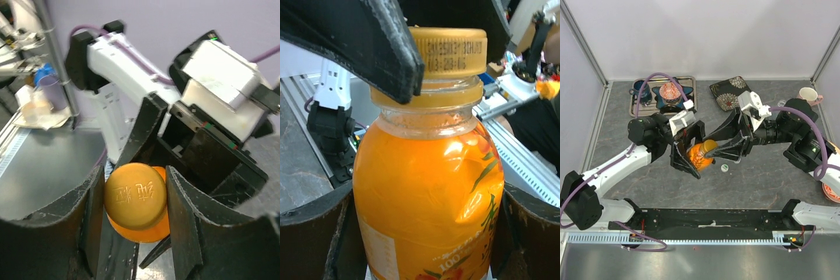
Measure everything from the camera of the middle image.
Query: I'd like the distance from the camera to the orange cap @ column 449, row 52. Answer in a sentence.
Result: Its depth is about 6.5 centimeters.
Query: Tell me the sideways offset of the orange cap @ column 449, row 52 relative to the end effector. Tell me briefly.
Result: Approximately 0.7 centimeters to the right.
